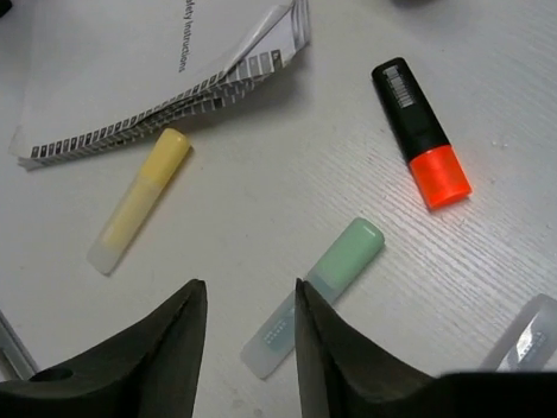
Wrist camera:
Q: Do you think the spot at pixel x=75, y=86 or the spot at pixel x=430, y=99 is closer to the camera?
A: The spot at pixel x=430, y=99.
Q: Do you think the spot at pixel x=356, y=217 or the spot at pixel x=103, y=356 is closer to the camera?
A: The spot at pixel x=103, y=356.
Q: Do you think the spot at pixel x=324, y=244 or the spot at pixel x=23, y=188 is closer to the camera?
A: The spot at pixel x=324, y=244.
